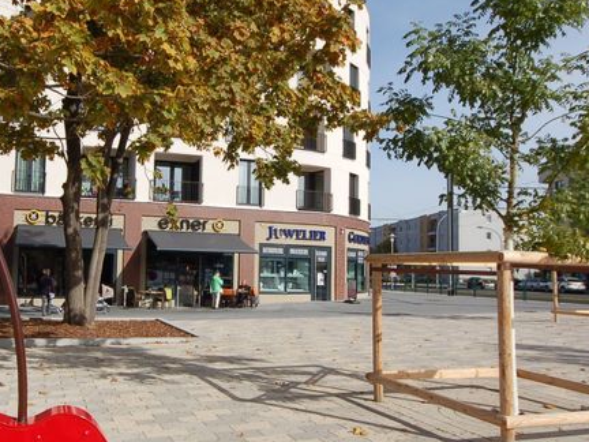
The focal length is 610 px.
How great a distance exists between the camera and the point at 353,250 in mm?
34172

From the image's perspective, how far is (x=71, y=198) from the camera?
1329 centimetres

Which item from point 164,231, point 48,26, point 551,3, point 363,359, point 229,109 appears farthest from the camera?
point 164,231

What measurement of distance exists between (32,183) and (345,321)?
1474cm

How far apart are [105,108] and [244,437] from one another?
3445mm

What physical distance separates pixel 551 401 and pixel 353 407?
2668mm

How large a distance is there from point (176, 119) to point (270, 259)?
2395cm

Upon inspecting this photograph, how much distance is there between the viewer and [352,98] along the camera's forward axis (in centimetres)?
999

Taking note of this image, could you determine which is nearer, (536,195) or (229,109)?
(536,195)

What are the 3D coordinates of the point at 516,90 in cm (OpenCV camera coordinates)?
(222, -134, 673)

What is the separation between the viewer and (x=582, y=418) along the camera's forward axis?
602 centimetres

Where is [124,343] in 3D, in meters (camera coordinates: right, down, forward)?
(-3.51, 2.50, 12.19)

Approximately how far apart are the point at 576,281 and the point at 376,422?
63.7 meters

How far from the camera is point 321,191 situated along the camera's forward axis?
32.2 m

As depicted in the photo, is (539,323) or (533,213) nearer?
(533,213)

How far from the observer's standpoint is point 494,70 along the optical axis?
684cm

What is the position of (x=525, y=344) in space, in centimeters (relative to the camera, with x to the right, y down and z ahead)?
(509, 280, 1480)

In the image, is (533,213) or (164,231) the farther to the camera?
(164,231)

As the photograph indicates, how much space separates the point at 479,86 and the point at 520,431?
11.6 feet

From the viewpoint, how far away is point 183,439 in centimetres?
564

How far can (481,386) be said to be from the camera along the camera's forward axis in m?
9.04

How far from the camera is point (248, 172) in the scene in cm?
2941

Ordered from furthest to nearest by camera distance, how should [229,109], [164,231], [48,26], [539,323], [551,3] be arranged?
[164,231] → [539,323] → [229,109] → [551,3] → [48,26]
